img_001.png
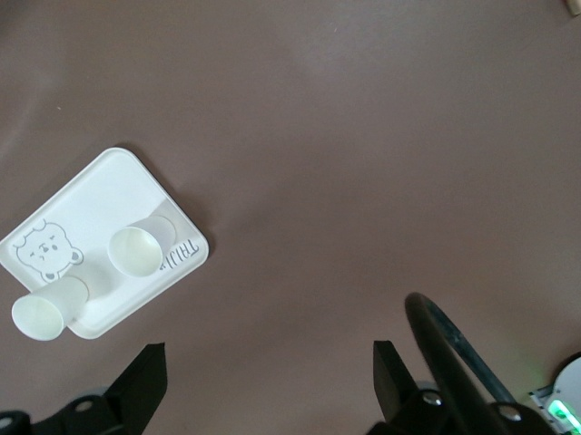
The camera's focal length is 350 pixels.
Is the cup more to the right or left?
left

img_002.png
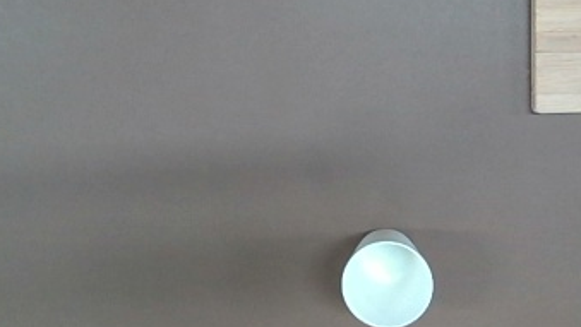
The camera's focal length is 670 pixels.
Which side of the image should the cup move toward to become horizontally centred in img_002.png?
left

